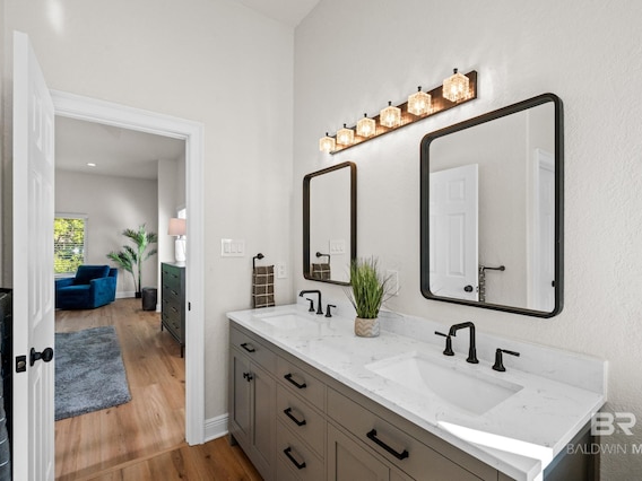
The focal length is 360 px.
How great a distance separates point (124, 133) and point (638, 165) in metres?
5.28

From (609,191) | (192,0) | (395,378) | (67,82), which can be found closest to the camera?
(609,191)

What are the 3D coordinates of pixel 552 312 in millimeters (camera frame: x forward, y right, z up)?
(1210, 804, -249)

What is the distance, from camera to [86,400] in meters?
2.93

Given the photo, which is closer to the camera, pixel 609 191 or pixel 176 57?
pixel 609 191

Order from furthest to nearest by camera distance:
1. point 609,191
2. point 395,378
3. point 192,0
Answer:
point 192,0 → point 395,378 → point 609,191

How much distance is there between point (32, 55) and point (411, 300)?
181cm

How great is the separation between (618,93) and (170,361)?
4.17 metres

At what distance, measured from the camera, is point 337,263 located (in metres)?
2.25

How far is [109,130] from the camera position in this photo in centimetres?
464

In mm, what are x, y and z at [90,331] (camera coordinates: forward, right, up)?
(5072, -3187, -1263)

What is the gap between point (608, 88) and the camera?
1087 mm

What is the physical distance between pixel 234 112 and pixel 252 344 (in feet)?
5.09

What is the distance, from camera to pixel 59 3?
1904 millimetres

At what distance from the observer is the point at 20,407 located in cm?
117

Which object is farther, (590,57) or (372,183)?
(372,183)

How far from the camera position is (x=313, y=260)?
2.47m

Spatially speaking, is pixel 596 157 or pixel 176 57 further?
pixel 176 57

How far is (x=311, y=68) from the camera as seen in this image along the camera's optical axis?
8.31 feet

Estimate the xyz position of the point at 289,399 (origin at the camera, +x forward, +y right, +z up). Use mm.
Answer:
(1599, -137, -709)

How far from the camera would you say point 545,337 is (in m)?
1.24

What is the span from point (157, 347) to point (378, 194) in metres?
3.70

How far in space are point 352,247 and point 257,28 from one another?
5.71 feet
